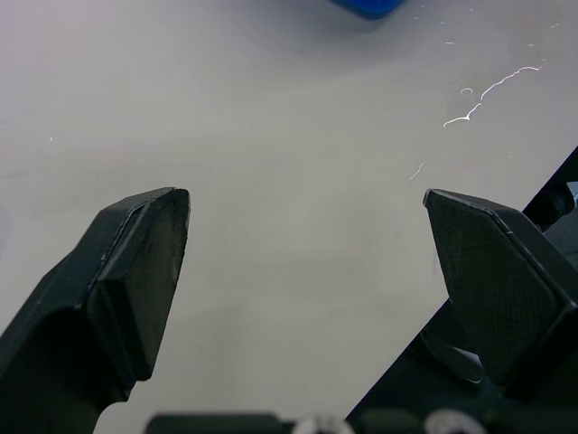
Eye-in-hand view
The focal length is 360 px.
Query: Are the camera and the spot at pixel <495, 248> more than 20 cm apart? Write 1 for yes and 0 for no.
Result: 0
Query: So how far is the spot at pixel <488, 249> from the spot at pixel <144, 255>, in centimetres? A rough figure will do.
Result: Somewhere around 7 cm.
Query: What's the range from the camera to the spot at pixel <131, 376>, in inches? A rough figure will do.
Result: Approximately 3 in.
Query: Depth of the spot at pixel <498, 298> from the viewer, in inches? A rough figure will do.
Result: Looks like 3 in.
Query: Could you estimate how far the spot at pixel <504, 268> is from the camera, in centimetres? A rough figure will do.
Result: The camera is 7 cm from the spot at pixel <504, 268>.
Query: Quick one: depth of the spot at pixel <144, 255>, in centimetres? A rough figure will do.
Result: 6 cm.
